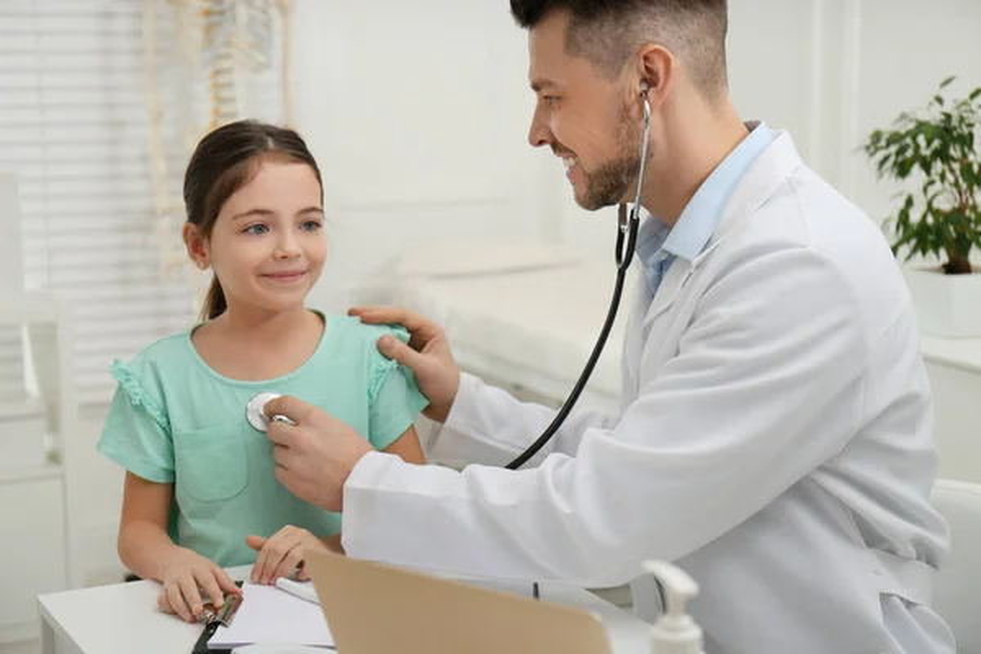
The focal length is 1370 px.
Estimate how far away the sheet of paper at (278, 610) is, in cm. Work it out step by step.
Opposite edges: (208, 642), (334, 642)
Real span ≈ 11.4 cm
Apparent span = 334 − 208 = 126 px
Distance = focal length × real span / apparent span = 1370 × 11.4 / 126 = 124.0 cm
